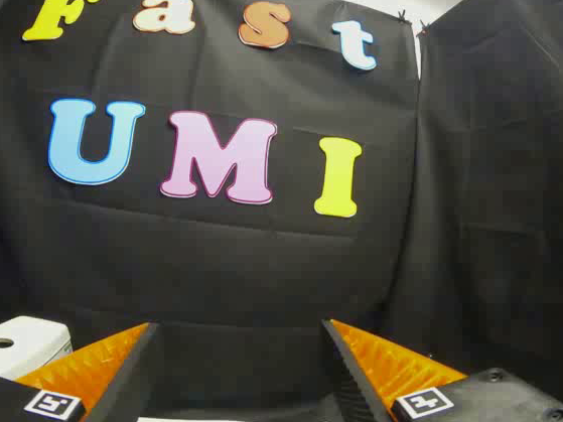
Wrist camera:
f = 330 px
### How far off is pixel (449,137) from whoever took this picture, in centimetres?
106.4 cm.

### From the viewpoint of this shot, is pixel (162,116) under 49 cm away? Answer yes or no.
No.

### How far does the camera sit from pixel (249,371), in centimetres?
100.2 cm.

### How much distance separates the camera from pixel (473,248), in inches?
35.3 in.

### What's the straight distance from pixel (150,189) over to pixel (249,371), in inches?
30.0 in.

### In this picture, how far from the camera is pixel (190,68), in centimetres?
99.6 cm.

